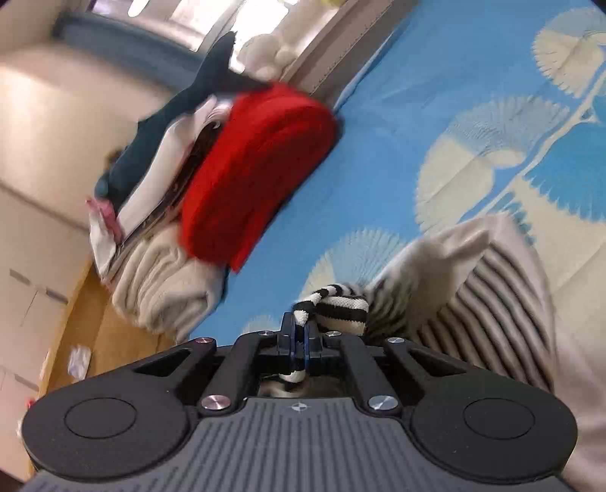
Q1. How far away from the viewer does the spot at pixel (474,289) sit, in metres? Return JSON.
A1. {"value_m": 0.218}

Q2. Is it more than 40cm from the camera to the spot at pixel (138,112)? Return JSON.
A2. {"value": true}

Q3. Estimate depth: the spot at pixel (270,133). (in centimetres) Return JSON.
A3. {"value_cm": 62.4}

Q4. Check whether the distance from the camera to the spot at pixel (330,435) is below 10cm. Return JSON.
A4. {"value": true}

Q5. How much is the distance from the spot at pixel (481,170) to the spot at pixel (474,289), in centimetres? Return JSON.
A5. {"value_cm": 16.5}

